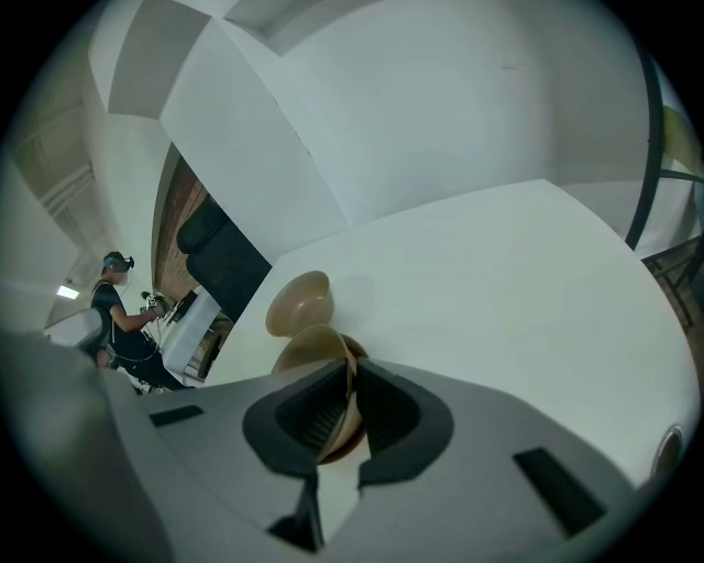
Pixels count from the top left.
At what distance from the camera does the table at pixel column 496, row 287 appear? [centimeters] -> 15.4 centimeters
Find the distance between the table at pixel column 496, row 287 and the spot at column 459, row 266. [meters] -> 0.056 meters
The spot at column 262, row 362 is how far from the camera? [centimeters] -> 24.4 centimeters
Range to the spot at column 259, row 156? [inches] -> 12.8 inches
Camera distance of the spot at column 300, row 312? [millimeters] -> 263 millimeters
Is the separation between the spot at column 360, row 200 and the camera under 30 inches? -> yes
